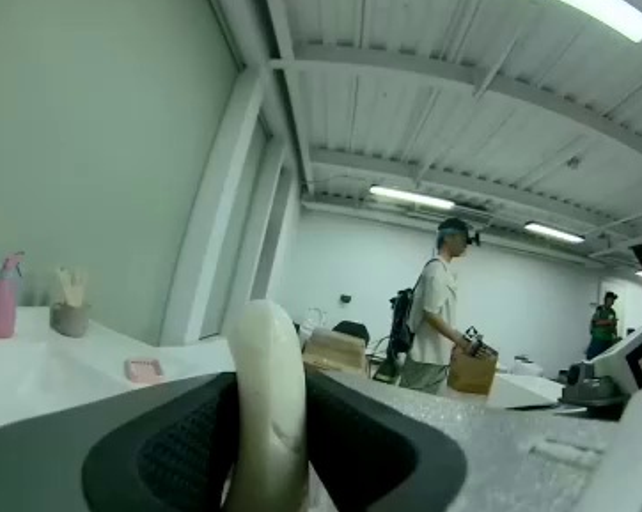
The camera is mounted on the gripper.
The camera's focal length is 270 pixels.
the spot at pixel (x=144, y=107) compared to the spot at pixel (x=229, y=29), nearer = spot at pixel (x=144, y=107)
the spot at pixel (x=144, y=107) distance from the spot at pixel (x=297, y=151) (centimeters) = 280
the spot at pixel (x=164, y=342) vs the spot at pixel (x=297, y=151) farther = spot at pixel (x=297, y=151)
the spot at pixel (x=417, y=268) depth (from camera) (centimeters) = 478
